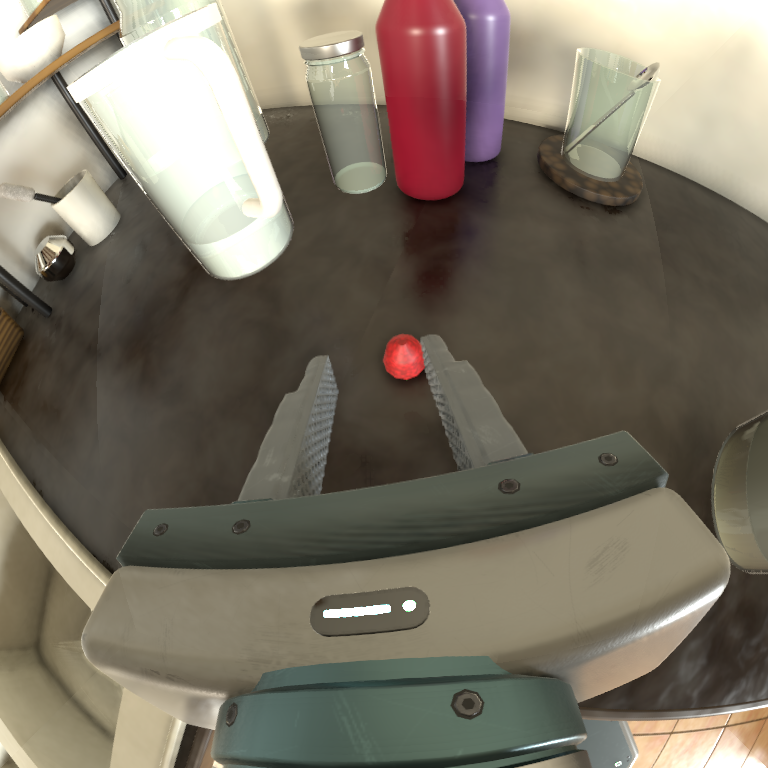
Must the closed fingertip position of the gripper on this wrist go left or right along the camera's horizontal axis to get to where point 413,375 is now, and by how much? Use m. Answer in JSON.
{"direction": "right", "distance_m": 0.024}

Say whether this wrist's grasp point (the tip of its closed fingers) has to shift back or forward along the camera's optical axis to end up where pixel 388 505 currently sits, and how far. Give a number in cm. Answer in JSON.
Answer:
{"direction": "back", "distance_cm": 13.5}

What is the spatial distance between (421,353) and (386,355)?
0.079ft

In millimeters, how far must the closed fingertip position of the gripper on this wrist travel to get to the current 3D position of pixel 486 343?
103

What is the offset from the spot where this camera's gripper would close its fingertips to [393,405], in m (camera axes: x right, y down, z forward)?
(0.010, 0.026, 0.051)

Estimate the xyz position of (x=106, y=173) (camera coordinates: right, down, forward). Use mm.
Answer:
(-527, -400, 472)

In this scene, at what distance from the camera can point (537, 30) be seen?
26.0 centimetres

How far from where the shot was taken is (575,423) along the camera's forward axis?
23.6 centimetres

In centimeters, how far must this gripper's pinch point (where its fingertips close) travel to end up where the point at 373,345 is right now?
7.4

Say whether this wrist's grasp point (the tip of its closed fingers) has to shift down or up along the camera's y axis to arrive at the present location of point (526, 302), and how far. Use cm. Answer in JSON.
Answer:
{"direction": "up", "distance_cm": 5.6}

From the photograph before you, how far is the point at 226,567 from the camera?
0.064m

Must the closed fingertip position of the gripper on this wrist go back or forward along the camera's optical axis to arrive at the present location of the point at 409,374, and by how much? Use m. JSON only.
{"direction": "forward", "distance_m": 0.045}

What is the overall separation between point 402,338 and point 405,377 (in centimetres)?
3.0

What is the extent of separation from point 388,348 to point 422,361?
26mm

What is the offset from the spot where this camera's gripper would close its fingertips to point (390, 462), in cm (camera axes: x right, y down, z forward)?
(0.8, 6.4, 3.5)

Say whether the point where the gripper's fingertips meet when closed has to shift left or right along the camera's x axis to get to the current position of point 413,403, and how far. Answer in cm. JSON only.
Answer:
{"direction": "right", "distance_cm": 2.4}

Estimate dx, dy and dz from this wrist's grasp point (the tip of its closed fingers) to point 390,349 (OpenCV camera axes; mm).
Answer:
(8, -12, 37)

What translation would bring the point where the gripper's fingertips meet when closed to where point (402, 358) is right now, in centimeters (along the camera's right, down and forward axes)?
(1.6, -0.6, 3.4)

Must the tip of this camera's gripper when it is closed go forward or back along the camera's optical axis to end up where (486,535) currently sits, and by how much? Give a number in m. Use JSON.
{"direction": "back", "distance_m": 0.147}

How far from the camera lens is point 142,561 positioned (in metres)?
0.065
